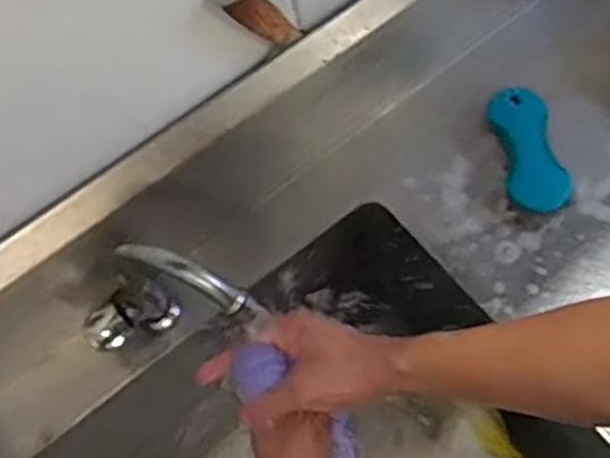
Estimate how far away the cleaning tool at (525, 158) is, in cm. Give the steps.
Opposite edges: (507, 88), (548, 213)
True span parallel to the image plane ≈ 14.8 cm
Span in the image = √((548 − 507)² + (213 − 88)²) = 132 px
Focal length ≈ 780 px
Depth = focal length × true span / span in the image = 780 × 14.8 / 132 = 87.5 cm
